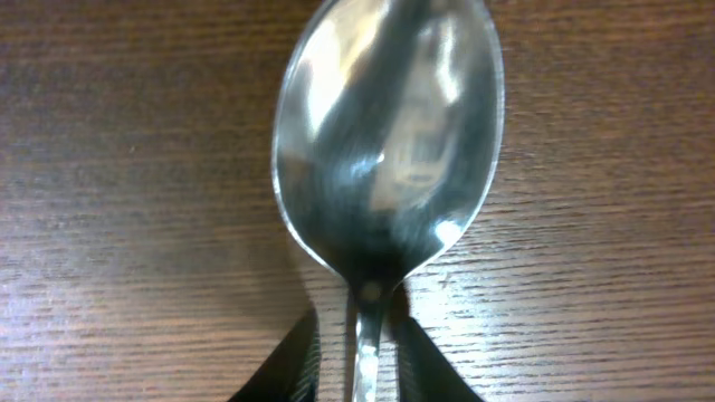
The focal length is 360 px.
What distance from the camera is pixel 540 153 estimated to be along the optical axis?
7.8cm

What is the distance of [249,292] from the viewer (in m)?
0.091

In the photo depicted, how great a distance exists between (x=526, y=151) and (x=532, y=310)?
1.79 inches

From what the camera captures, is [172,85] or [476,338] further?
[476,338]

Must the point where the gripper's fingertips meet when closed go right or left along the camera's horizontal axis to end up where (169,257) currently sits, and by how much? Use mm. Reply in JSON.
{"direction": "left", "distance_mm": 44}

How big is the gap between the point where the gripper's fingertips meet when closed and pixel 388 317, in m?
0.010

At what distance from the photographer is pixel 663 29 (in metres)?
0.069

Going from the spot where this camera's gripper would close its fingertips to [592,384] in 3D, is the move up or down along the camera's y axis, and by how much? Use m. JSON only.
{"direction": "down", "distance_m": 0.021}

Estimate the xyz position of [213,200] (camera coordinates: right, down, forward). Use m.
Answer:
(-0.031, 0.000, 0.080)

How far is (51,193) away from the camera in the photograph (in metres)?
0.078

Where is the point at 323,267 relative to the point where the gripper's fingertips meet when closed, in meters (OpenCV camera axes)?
(-0.007, -0.018, -0.006)

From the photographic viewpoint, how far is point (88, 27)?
0.066 metres

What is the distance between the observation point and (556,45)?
69mm

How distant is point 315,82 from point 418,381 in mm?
58

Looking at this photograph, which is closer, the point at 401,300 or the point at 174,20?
the point at 174,20

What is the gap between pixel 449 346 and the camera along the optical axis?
10.0cm

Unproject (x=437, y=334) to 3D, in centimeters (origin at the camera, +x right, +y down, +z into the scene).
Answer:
(2.3, 3.7, 9.9)

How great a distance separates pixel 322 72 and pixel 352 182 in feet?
0.076

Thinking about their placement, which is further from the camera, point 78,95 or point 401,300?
point 401,300

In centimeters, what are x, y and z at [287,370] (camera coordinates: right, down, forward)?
(-1.2, 3.0, 6.4)

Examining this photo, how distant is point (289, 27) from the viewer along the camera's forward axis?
0.067 m

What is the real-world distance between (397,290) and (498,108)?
4.9 centimetres

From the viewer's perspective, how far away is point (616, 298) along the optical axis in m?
0.096

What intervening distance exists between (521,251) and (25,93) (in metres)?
0.112

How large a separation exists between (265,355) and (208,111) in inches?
2.62
